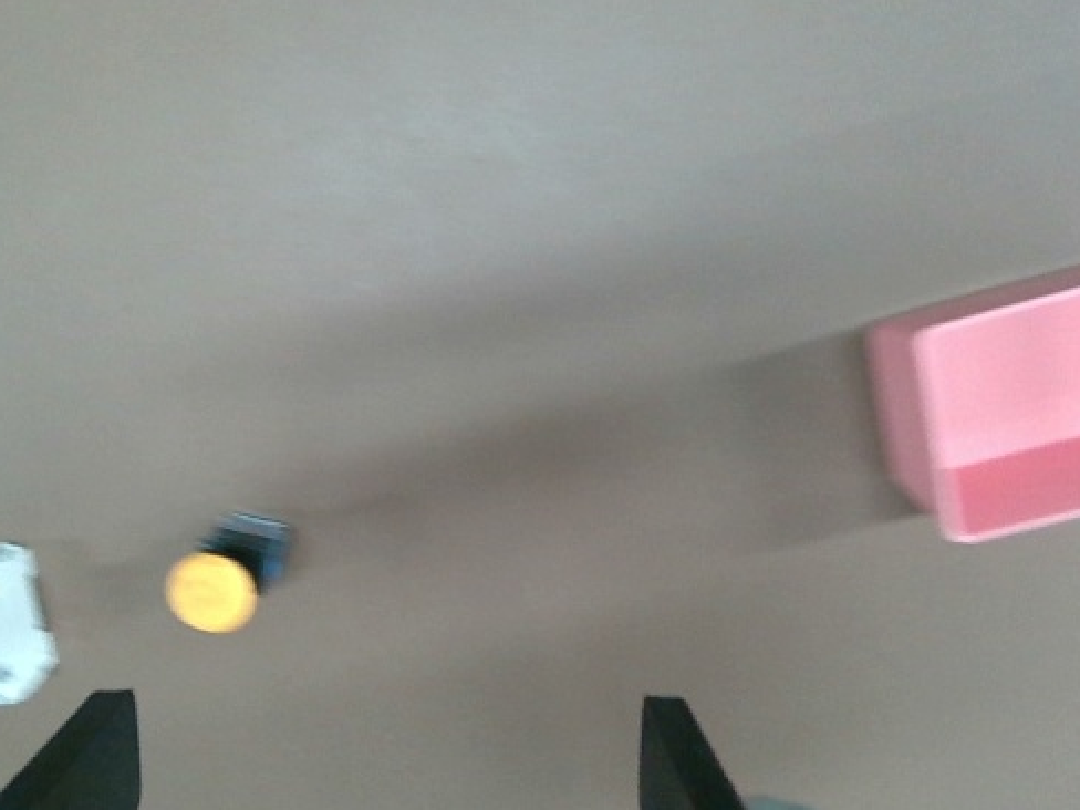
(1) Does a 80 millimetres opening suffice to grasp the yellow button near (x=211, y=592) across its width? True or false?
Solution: true
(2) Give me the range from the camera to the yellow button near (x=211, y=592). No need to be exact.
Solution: 41 centimetres
